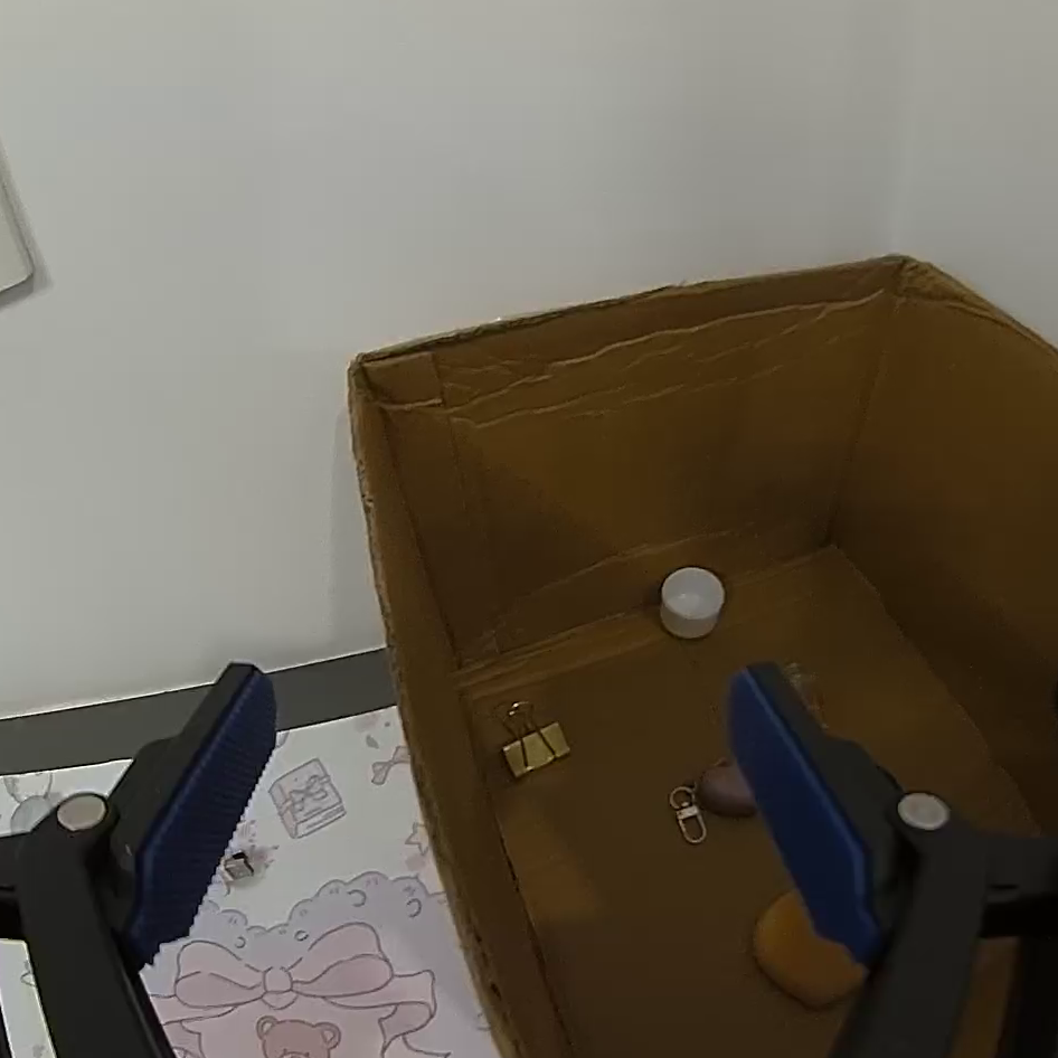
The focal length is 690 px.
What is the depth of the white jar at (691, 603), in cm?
39.3
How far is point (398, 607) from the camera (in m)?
0.184
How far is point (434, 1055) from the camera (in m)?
0.243
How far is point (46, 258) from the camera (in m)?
0.220
